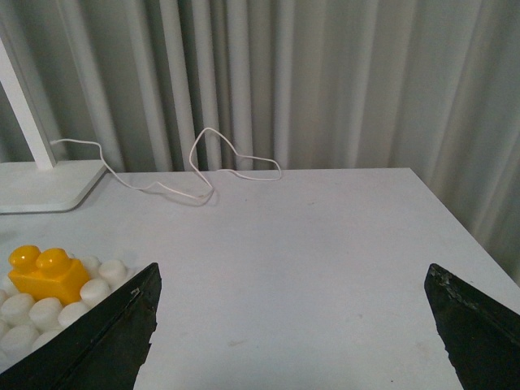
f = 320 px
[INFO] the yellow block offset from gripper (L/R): 21.2cm to the left
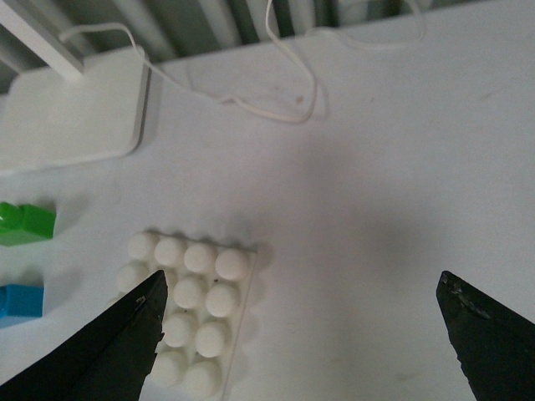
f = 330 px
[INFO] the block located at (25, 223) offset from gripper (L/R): 26.7cm to the left
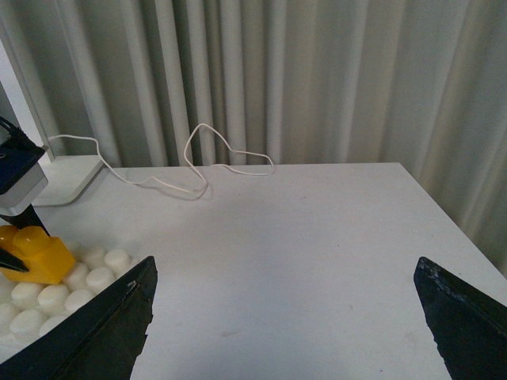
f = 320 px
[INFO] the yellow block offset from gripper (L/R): 20.6cm to the left
